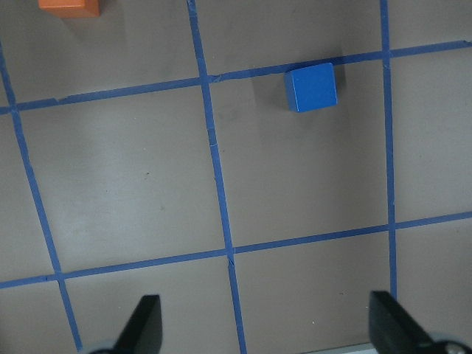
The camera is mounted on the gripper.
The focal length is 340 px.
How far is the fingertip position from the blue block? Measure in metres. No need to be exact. approximately 0.30 m
